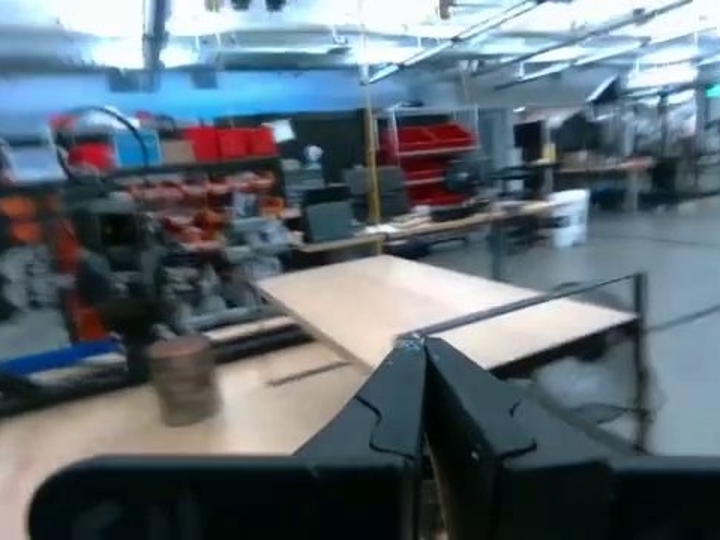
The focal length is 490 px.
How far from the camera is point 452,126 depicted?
16.903 feet

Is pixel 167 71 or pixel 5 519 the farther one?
pixel 167 71

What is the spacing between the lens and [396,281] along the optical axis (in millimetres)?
553

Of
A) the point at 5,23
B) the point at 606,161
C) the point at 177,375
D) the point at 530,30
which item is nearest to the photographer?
the point at 177,375

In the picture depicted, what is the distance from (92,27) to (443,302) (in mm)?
4759

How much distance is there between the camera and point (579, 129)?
5305mm

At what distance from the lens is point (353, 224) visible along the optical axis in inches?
100.21

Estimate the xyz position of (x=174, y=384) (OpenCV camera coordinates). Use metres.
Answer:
(-0.218, 0.135, 0.571)

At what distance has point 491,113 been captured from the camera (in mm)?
5226

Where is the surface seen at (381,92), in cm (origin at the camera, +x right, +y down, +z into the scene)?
(22.8, -184.8, 500.6)

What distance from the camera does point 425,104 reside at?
511.5 centimetres

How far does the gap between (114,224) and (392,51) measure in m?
4.865

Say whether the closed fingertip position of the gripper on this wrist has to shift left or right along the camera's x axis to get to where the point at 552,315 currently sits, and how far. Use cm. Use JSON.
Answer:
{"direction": "right", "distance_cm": 14.0}

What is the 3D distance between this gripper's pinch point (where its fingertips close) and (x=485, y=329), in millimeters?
274

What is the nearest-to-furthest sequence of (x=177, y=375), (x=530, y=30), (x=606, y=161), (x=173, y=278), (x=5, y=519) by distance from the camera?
(x=5, y=519) < (x=177, y=375) < (x=173, y=278) < (x=530, y=30) < (x=606, y=161)

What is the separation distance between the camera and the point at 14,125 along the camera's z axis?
13.155 feet

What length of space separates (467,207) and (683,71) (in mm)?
3927

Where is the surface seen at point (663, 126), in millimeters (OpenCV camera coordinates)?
(3352, -1581, 5192)

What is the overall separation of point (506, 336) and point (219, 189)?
2161mm

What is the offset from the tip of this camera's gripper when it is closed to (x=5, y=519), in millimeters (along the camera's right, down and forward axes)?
(-338, 210, 335)

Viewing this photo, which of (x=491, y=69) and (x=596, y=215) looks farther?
(x=596, y=215)

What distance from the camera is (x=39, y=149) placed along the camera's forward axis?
8.578ft

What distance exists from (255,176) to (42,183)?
3.489ft

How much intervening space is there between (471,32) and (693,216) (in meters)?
3.329

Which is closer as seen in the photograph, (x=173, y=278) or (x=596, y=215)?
(x=173, y=278)

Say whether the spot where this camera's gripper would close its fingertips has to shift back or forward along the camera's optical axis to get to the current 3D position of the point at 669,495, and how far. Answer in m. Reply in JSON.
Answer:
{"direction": "back", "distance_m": 0.076}

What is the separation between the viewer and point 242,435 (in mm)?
543
